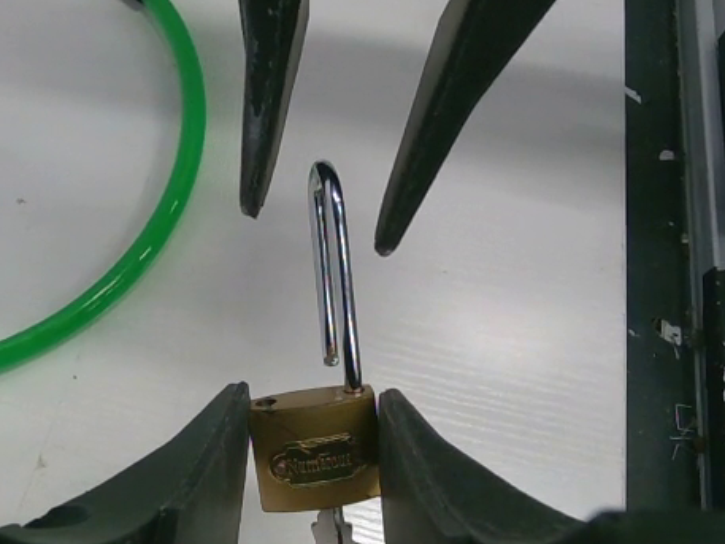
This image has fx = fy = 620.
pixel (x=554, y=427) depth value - 266mm
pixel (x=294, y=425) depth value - 134mm
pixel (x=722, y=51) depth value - 381mm
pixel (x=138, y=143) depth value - 312mm
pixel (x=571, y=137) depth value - 345mm
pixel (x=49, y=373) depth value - 251mm
